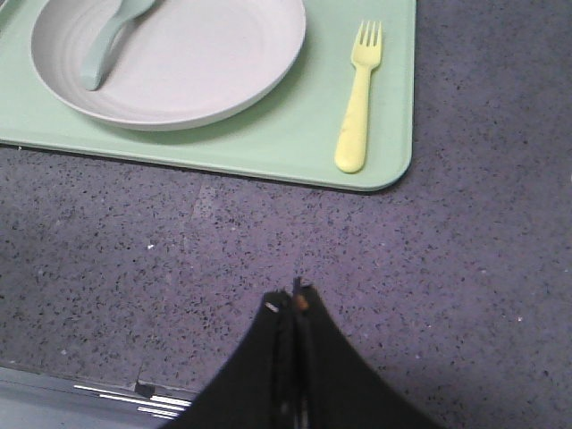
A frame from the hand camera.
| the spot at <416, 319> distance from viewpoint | 26.8 centimeters. |
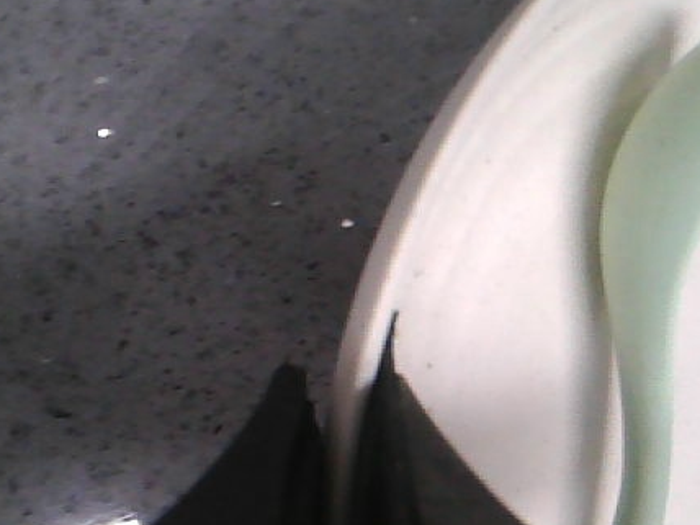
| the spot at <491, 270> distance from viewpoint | 15.9 centimeters. |
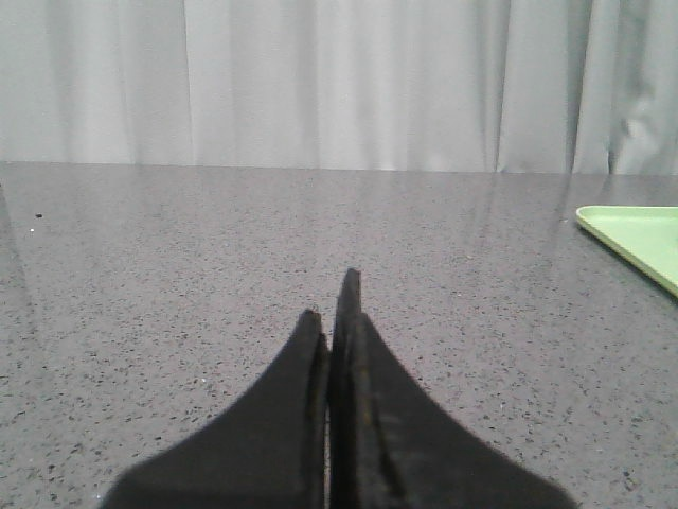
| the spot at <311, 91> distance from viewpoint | 73.1 centimeters. |
